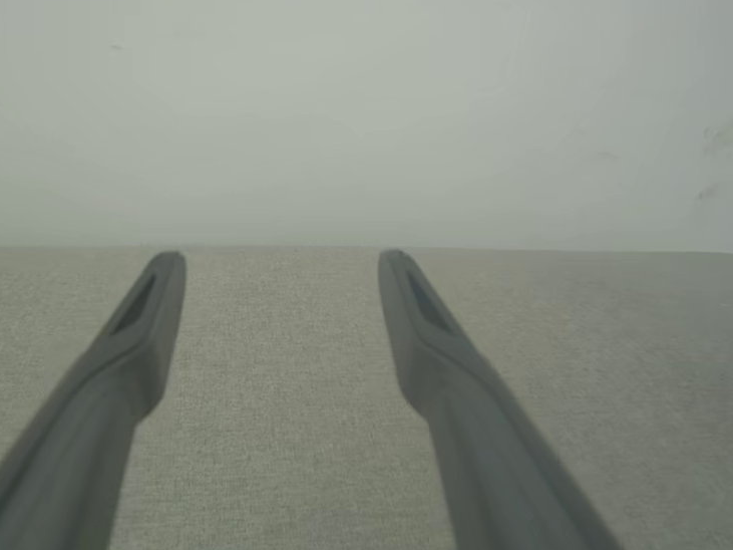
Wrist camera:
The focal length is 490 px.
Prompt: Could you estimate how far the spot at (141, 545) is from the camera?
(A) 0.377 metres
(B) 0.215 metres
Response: (B) 0.215 metres

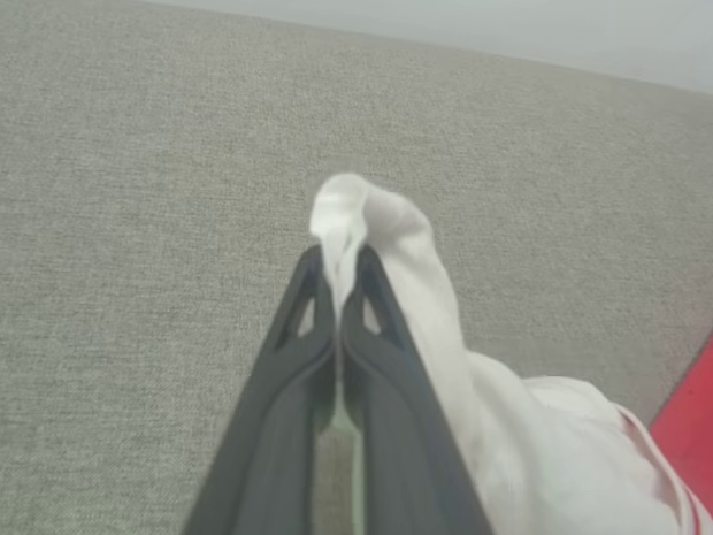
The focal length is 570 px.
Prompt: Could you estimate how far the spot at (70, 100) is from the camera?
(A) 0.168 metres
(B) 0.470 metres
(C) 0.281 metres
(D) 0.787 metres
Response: (C) 0.281 metres

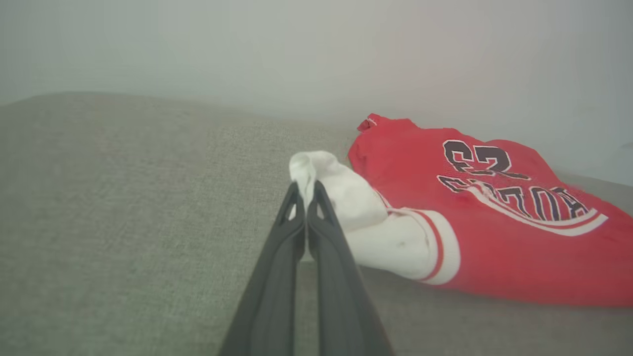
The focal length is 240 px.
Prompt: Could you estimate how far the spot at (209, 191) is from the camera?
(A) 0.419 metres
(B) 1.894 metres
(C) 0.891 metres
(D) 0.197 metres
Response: (D) 0.197 metres

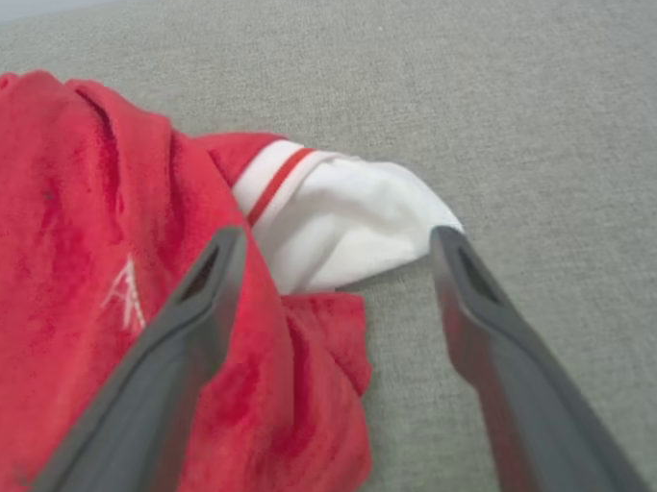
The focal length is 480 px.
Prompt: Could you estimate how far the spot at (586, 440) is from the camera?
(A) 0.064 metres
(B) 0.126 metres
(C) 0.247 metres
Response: (A) 0.064 metres

